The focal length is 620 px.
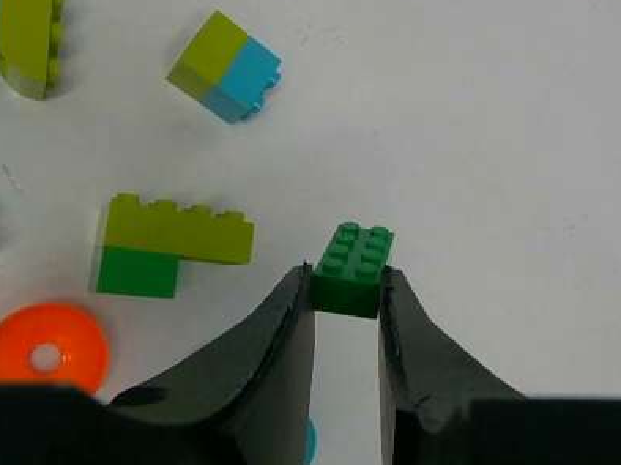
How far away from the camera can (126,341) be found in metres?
0.293

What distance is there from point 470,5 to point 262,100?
18.1cm

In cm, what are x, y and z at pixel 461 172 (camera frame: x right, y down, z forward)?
(9.5, -3.8, 38.1)

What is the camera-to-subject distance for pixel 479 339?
380 millimetres

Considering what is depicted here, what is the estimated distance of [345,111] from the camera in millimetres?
349

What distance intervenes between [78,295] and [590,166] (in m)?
0.349

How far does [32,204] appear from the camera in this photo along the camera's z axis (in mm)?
280

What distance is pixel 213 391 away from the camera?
7.8 centimetres

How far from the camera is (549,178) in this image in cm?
41.4

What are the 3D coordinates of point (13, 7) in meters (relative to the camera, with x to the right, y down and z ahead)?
(-0.118, -0.090, 0.252)

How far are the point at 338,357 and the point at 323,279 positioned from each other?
1.81 inches

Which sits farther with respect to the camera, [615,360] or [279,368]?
[615,360]

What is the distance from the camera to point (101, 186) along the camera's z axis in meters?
0.292

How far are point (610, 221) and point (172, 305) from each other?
0.321m

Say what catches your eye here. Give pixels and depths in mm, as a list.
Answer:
- orange disc (43, 347): 266 mm

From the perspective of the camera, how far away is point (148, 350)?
0.297m

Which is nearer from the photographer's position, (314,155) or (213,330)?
(213,330)

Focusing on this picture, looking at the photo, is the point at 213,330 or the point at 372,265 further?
the point at 213,330
